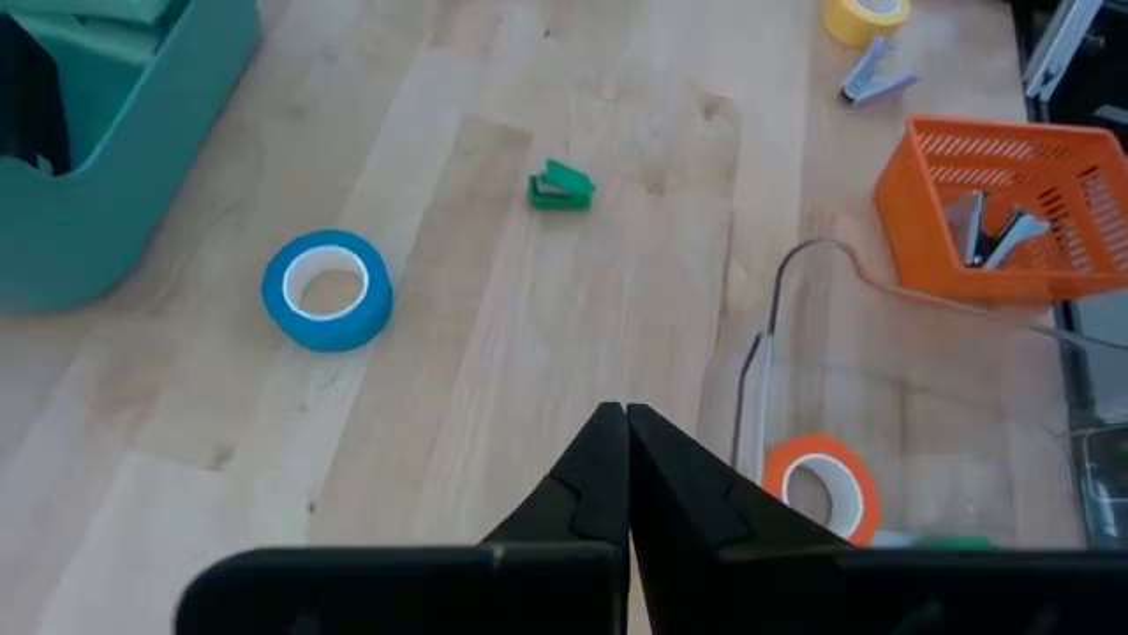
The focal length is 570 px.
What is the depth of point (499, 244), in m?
0.345
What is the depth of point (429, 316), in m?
0.321
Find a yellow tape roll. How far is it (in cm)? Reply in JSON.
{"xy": [868, 25], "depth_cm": 44.2}
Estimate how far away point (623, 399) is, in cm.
31.9
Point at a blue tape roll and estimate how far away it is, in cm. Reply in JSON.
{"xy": [330, 249], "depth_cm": 30.3}
